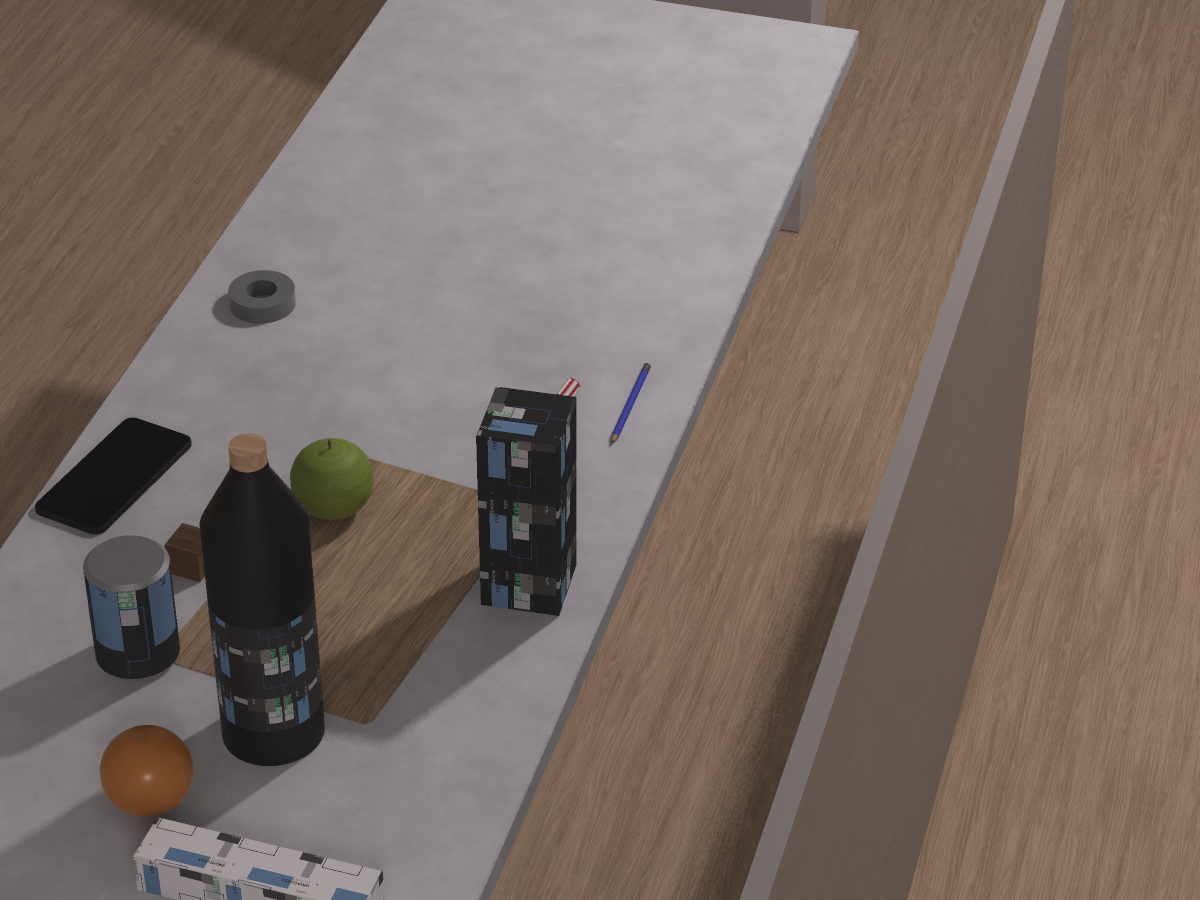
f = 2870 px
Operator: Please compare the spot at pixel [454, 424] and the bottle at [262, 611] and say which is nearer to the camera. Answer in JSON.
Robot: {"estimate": "bottle at [262, 611]"}
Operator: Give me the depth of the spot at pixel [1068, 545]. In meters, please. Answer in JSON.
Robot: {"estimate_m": 3.76}
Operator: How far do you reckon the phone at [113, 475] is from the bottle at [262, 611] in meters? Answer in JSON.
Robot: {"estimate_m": 0.46}
